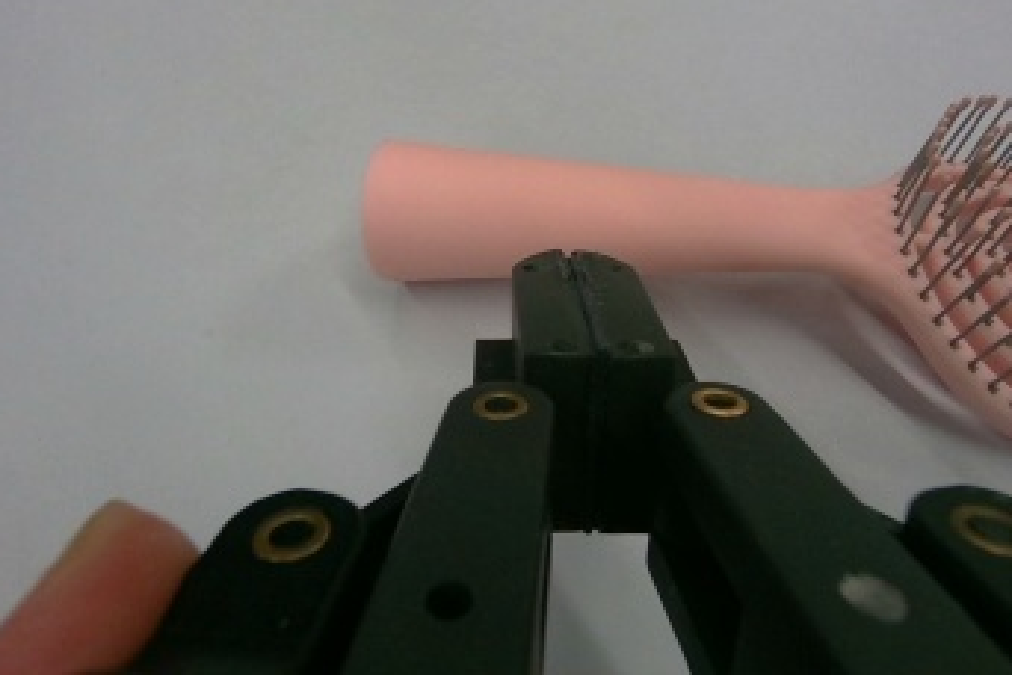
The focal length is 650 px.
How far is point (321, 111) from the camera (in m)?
0.187
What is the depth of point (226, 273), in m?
0.159
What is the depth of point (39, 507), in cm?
13.0
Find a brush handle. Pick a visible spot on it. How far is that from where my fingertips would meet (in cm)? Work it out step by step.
Where the fingertips would meet: pixel (573, 356), depth ≈ 11.2 cm
Brush handle: pixel (466, 208), depth ≈ 13.5 cm
Forward = object depth - fingertip depth = 13.5 - 11.2 = 2.3 cm
Right of the fingertips ≈ -2.1 cm
Down from the fingertips ≈ -3.0 cm
Straight-line distance = √(forward² + right² + down²) = √(2.3² + (-2.1)² + (-3.0)²) = 4.3 cm
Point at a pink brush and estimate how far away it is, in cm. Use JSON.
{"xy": [995, 244], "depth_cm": 12.5}
